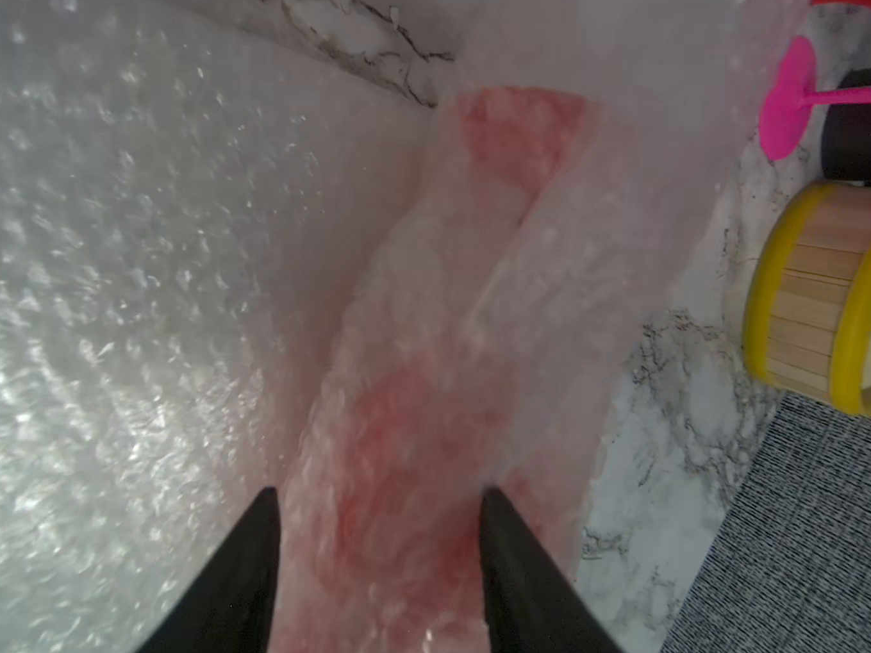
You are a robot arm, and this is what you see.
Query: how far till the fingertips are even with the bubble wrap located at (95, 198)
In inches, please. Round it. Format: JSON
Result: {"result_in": 2}
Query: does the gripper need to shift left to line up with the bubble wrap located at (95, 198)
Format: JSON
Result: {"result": true}
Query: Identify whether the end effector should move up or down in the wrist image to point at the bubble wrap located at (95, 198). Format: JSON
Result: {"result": "up"}
